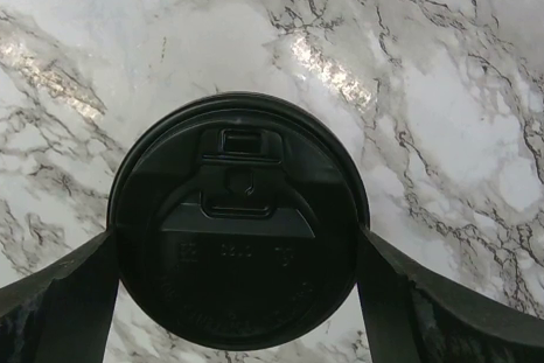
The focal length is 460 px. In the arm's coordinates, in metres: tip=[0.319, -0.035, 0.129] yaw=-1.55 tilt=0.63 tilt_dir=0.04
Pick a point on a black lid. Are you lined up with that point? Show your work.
Black lid: at (238, 202)
Where the gripper would land if lowered straight down: (237, 242)
Gap right in the image ≈ 0.000 m
Gap up in the image ≈ 0.014 m
Image right, in the arm's axes = (cos(yaw), sin(yaw)) = (cos(-1.55), sin(-1.55)) = (0.021, -1.000)
Image up, in the arm's axes = (-sin(yaw), cos(yaw)) = (1.000, 0.021)
Move = gap right × image right + gap up × image up = 0.000 × (0.021, -1.000) + 0.014 × (1.000, 0.021) = (0.014, 0.000) m
Goal = tip + move = (0.319, -0.035) + (0.014, 0.000) = (0.333, -0.035) m
Distance to move = √(0.014² + 0.000²) = 0.014 m
Lined up (within 0.02 m)? 0.014 < 0.02, so yes
